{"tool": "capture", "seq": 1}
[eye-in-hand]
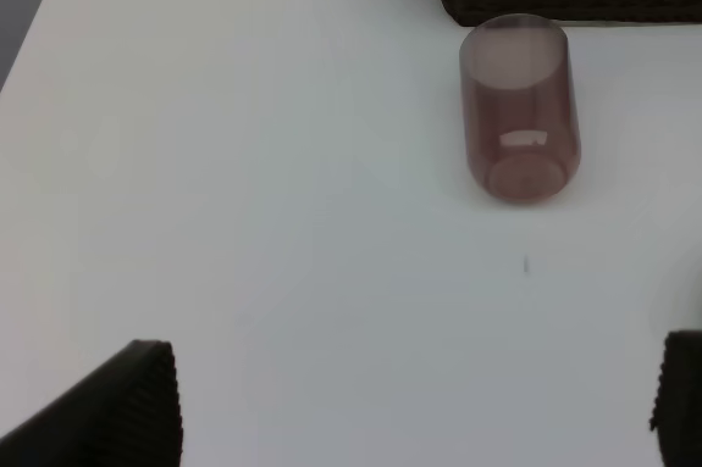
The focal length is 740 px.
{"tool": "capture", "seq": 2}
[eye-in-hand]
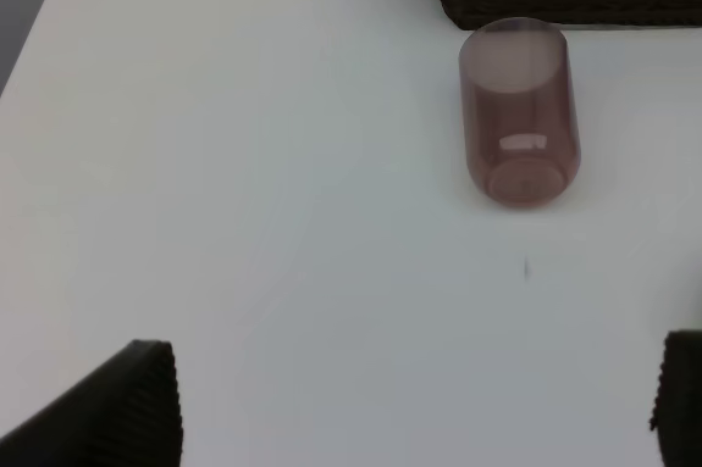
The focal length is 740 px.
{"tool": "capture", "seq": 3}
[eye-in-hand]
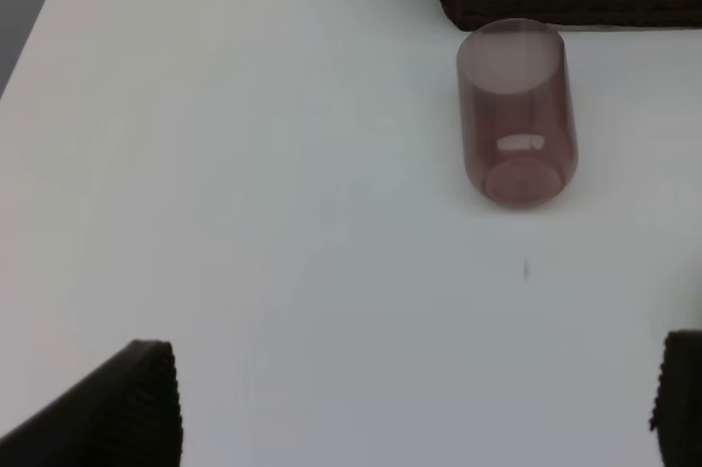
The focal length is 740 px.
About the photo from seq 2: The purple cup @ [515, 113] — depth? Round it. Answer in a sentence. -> The purple cup @ [515, 113] appears at a camera distance of 16 inches.
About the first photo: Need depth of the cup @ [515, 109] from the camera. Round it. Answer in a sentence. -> The picture puts the cup @ [515, 109] at a depth of 16 inches.
